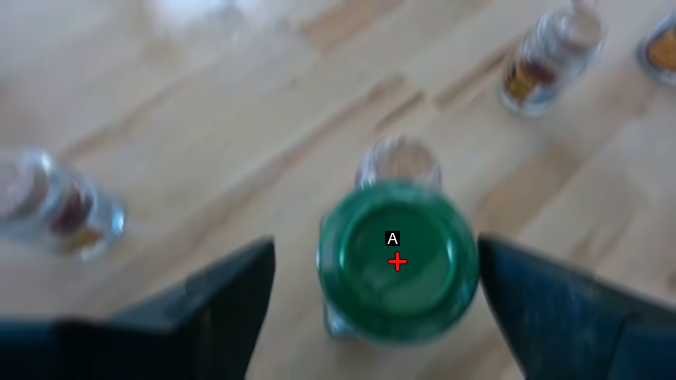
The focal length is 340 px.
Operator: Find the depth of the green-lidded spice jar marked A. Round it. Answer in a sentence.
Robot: The depth of the green-lidded spice jar marked A is 4 in.
